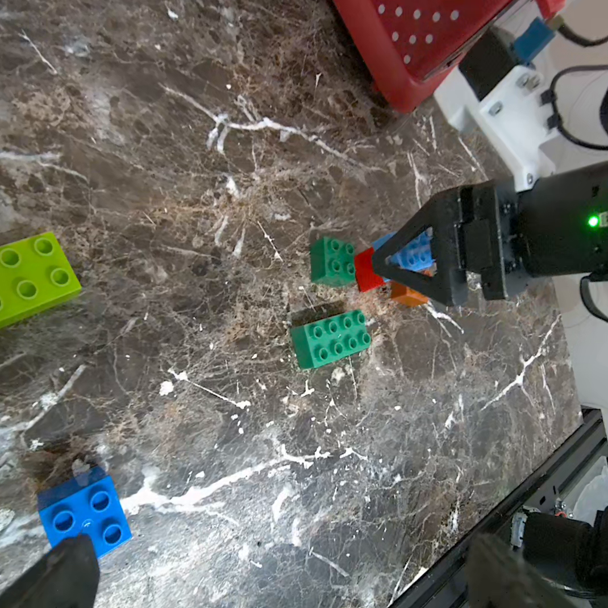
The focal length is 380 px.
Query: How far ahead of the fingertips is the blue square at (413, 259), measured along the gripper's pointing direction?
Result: 22.9 cm.
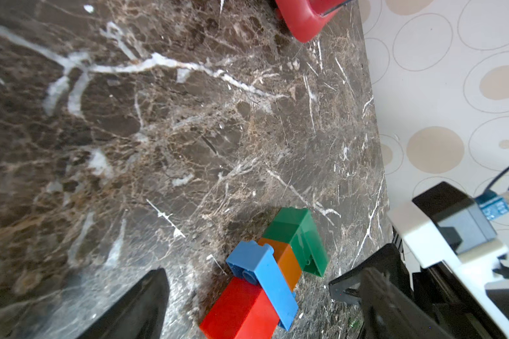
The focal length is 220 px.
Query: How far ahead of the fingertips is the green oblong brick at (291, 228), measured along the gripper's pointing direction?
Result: 8.0 cm.
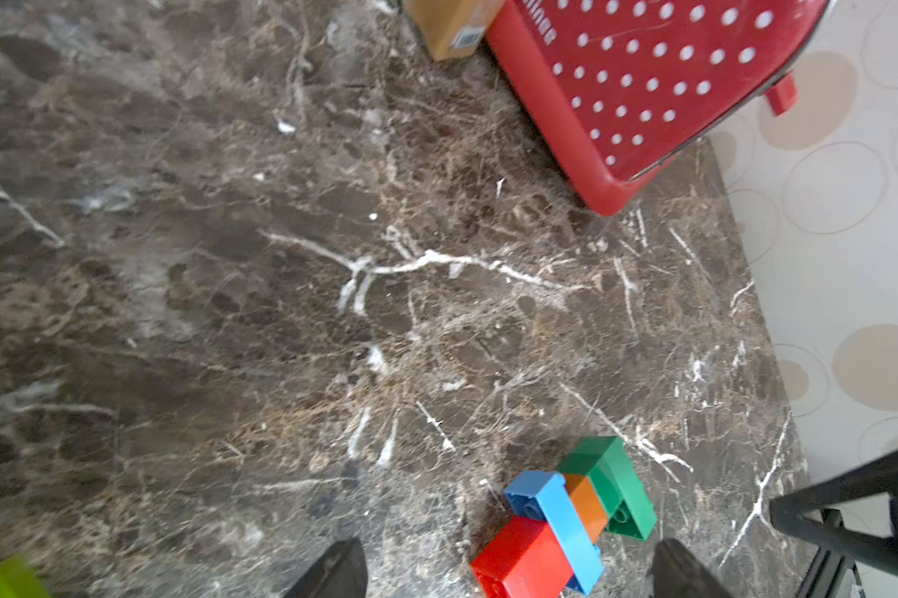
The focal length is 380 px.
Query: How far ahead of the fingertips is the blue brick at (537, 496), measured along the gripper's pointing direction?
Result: 9.0 cm.
